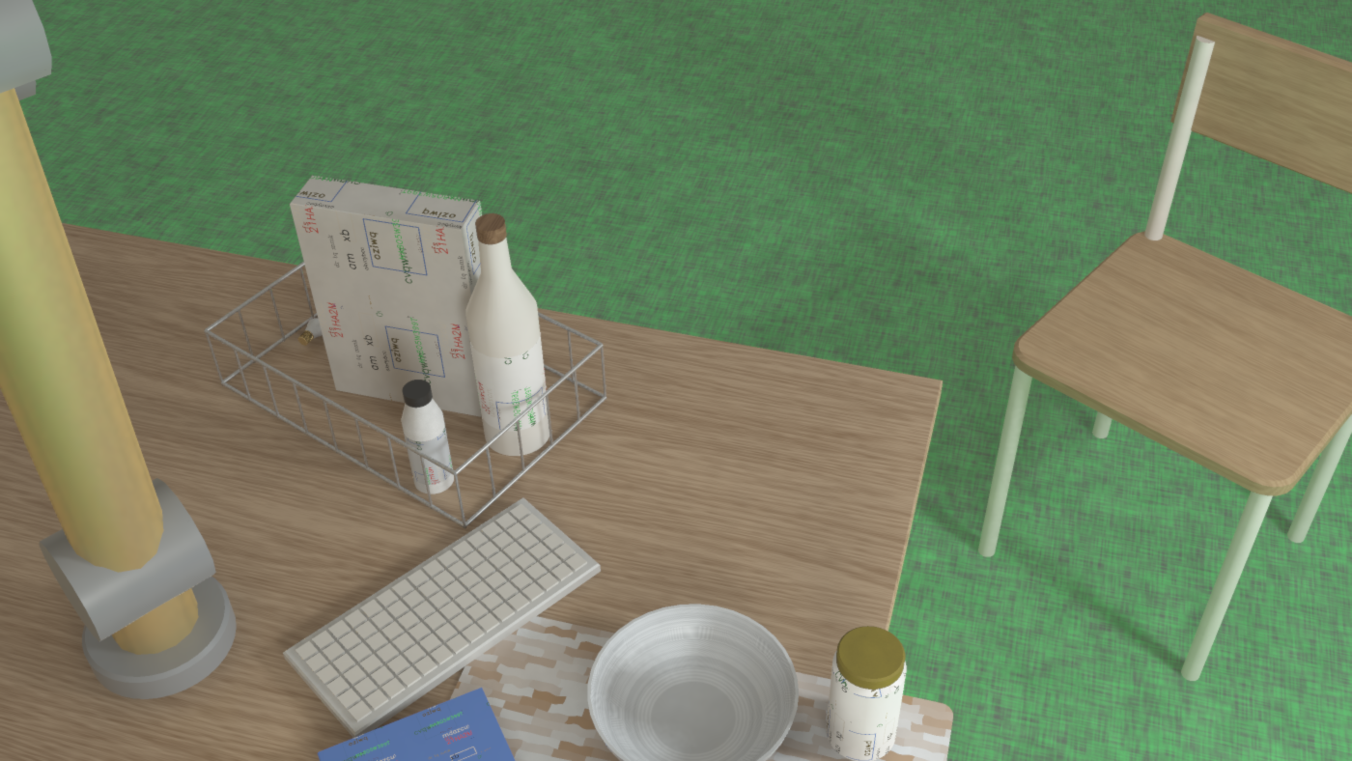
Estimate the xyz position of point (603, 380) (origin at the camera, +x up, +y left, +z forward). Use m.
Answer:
(-0.001, 0.085, 1.643)

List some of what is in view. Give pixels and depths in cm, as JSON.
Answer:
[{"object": "bowl", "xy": [692, 688], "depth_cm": 135.9}, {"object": "bulb", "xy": [310, 331], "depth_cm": 173.5}]

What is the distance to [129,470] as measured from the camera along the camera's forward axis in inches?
47.49

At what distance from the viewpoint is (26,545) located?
1.513 meters

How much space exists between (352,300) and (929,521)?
4.107 feet

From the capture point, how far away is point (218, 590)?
1.419 meters

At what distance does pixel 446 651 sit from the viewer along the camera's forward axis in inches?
54.39

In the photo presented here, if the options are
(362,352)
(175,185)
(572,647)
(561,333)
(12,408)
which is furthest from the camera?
(175,185)

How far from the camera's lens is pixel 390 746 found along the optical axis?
1.294 m

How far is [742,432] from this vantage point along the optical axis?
1621mm

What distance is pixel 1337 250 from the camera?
3006 mm

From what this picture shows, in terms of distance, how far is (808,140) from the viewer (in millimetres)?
3346

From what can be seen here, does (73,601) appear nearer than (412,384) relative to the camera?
Yes

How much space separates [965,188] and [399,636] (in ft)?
7.018

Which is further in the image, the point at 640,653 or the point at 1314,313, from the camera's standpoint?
the point at 1314,313

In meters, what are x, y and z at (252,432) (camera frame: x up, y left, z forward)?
(-0.060, 0.492, 1.634)

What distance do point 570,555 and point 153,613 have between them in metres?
0.411

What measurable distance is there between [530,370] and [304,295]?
44.6 cm
